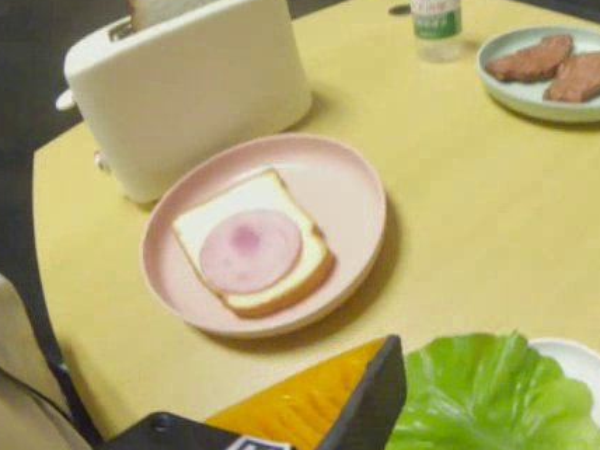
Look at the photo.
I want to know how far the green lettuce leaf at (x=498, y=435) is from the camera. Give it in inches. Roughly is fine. Approximately 8 inches.
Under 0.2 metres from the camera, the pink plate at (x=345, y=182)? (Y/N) N.
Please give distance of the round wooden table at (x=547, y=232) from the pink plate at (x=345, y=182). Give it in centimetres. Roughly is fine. I'd say 17 centimetres.
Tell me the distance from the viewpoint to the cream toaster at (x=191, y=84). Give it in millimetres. Close to 397 millimetres.
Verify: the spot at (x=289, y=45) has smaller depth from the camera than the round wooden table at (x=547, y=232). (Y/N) N.
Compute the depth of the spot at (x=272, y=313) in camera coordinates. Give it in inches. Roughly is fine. Close to 12 inches.
